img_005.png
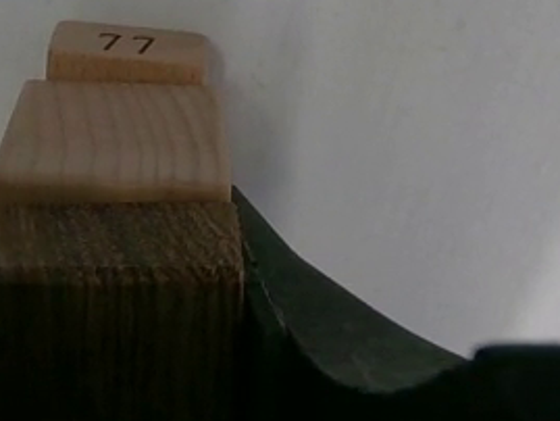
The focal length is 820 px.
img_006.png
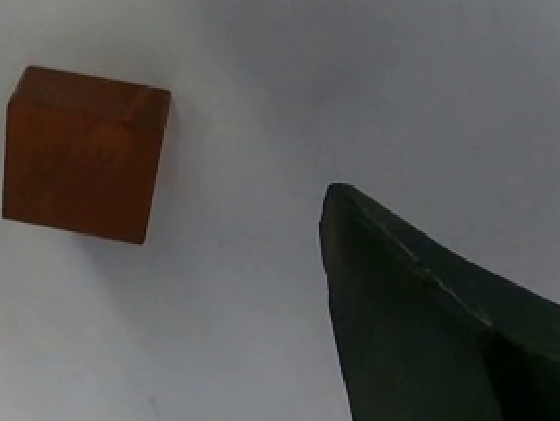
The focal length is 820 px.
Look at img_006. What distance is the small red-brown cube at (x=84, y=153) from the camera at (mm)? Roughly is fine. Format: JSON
{"value_mm": 154}
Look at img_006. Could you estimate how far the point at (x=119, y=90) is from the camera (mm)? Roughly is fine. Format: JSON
{"value_mm": 156}
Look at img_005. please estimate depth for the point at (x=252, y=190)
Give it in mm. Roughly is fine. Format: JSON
{"value_mm": 149}
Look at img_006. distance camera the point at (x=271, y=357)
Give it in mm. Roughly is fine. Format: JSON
{"value_mm": 210}
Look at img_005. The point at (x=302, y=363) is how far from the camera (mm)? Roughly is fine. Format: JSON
{"value_mm": 70}
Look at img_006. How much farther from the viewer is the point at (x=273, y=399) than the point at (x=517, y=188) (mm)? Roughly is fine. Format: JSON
{"value_mm": 43}
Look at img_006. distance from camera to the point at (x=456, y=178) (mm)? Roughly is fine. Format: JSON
{"value_mm": 175}
